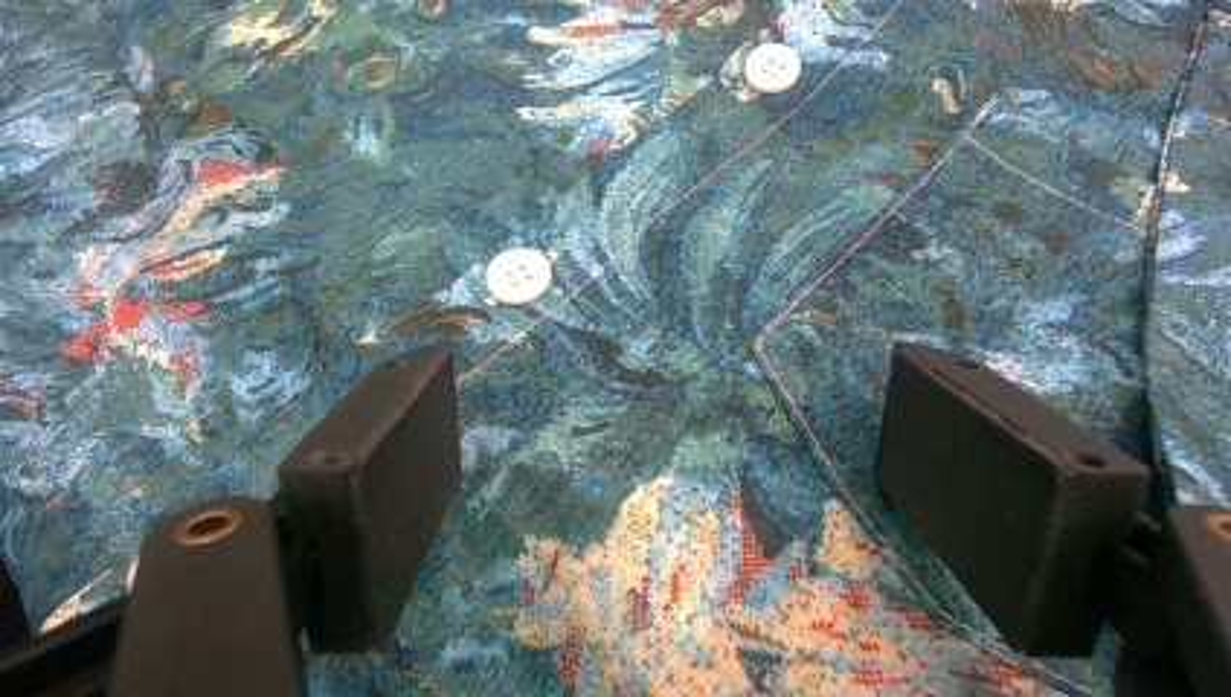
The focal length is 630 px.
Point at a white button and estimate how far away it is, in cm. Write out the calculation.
Pixel: (770, 62)
Endpoints: (744, 68), (799, 68)
Span in pixels = 799 − 744 = 55 px
True span ≈ 1.3 cm
Distance = focal length × true span ÷ span in pixels = 630 × 1.3 ÷ 55 = 14.9 cm
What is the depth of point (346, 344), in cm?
11.9
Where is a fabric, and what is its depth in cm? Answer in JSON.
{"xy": [280, 161], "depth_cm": 14.8}
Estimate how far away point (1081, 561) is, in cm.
6.3
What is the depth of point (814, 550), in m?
0.096
